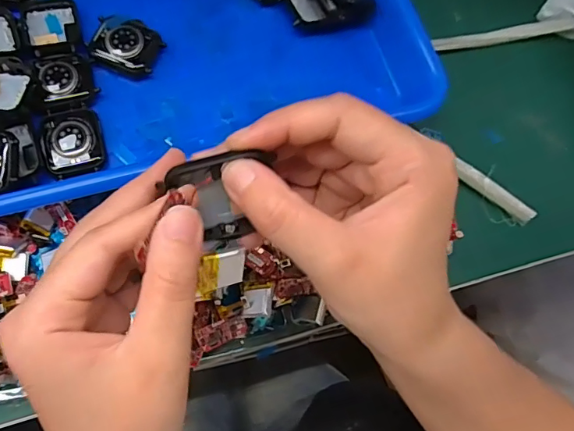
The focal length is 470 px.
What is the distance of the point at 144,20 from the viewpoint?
309 millimetres

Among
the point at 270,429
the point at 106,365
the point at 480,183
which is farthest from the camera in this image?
the point at 270,429

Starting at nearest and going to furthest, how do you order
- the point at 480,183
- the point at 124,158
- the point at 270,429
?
the point at 124,158 → the point at 480,183 → the point at 270,429

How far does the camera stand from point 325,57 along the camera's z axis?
0.33 metres

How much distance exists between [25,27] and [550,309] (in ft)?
2.31

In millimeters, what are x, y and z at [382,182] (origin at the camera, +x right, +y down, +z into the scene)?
(33, -12, 188)

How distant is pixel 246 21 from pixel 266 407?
1.077 ft

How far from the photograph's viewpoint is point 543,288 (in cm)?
70.3

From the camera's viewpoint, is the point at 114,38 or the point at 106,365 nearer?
the point at 106,365

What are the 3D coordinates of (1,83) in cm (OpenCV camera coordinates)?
(-17.2, -8.0, 25.5)

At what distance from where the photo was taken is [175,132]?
0.956 ft

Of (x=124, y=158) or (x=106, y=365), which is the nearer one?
(x=106, y=365)

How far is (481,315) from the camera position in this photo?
0.77m

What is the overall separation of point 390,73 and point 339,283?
0.679ft

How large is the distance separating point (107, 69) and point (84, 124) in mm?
44

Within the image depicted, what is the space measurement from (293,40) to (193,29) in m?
0.07

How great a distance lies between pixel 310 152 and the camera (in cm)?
19.9

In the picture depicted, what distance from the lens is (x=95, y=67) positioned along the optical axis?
28.4cm

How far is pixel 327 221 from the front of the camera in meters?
0.18

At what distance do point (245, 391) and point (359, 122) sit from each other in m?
0.33

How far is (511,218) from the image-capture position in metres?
0.34

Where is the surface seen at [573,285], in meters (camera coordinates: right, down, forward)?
(0.352, 0.091, 0.687)
